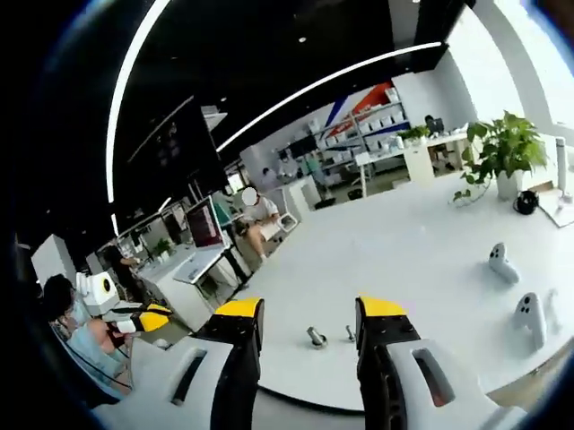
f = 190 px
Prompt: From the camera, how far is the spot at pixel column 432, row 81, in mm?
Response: 3089

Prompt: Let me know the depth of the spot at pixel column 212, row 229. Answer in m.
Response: 0.82

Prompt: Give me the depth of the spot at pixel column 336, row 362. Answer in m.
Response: 0.30

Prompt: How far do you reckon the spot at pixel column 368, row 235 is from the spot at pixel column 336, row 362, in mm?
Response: 553

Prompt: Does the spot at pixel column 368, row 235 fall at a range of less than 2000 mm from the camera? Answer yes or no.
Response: yes

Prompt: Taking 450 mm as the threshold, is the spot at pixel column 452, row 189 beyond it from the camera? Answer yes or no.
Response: yes

